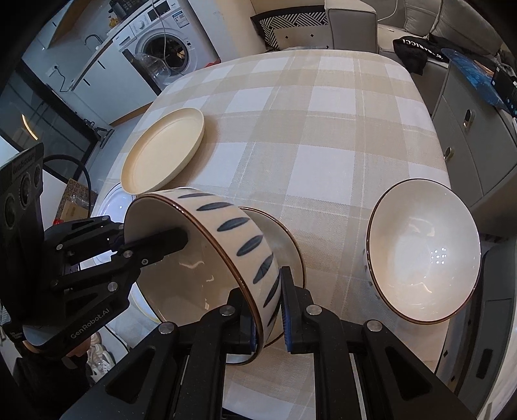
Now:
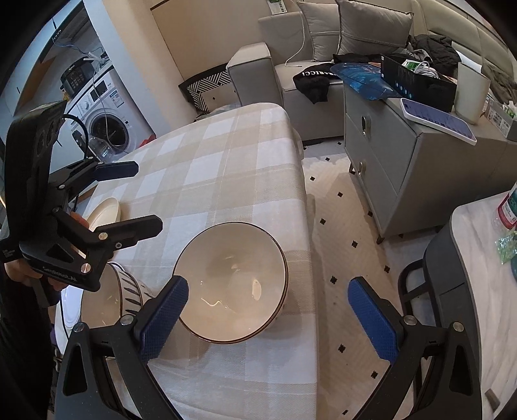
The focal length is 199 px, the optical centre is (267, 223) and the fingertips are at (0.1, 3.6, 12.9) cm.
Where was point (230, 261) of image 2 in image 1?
[410, 221]
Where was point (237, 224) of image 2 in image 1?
[436, 184]
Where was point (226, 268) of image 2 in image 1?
[401, 227]
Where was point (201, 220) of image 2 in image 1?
[346, 159]
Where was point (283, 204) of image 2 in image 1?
[437, 173]
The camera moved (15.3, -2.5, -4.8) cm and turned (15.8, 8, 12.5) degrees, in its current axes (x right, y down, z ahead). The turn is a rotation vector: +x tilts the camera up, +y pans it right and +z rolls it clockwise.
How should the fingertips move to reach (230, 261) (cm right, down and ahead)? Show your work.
Same point in image 1: (410, 221)
Lens distortion: too large to triangulate
Depth by eye ≈ 21.4 cm
Right of the camera = (x − centre x) × depth / focal length = (230 − 267) × 21.4 / 199 = -4.0 cm
Down from the camera = (y − centre y) × depth / focal length = (261 − 223) × 21.4 / 199 = 4.1 cm
Offset = (right, down, depth) − fingertips = (-4.0, 4.1, 21.4) − (0.1, 3.6, 12.9) = (-4.1, 0.5, 8.5) cm
Between the fingers? no
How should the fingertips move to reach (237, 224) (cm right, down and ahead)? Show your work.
Same point in image 1: (436, 184)
Lens distortion: too large to triangulate
Depth by eye ≈ 19.4 cm
Right of the camera = (x − centre x) × depth / focal length = (237 − 267) × 19.4 / 199 = -2.9 cm
Down from the camera = (y − centre y) × depth / focal length = (224 − 223) × 19.4 / 199 = 0.1 cm
Offset = (right, down, depth) − fingertips = (-2.9, 0.1, 19.4) − (0.1, 3.6, 12.9) = (-3.0, -3.5, 6.5) cm
Between the fingers? no
